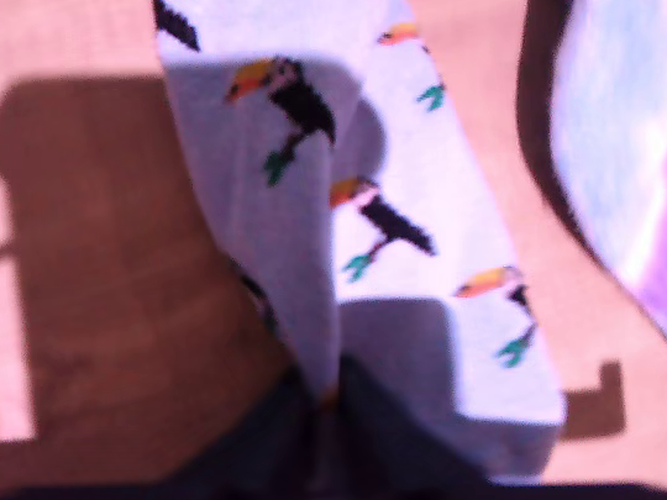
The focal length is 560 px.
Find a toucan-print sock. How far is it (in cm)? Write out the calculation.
Pixel: (342, 193)
Edge pixels: (230, 255), (476, 164)
Apparent size = √((476 - 230)² + (255 - 164)²) = 262 px
Actual size ≈ 6.1 cm
Distance = focal length · actual size / apparent size = 560 · 6.1 / 262 = 13.0 cm
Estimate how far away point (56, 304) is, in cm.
12.9
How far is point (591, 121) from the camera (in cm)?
12.2
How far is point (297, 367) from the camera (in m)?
0.124
